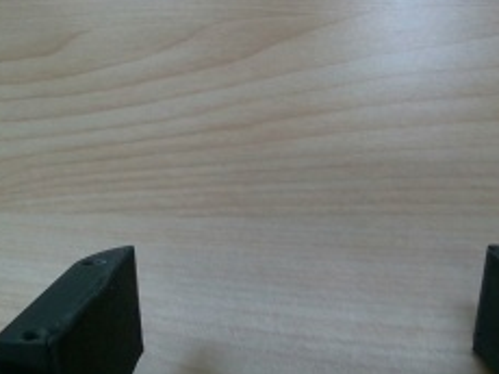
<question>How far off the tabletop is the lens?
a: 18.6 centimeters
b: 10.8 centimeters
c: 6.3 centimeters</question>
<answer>b</answer>
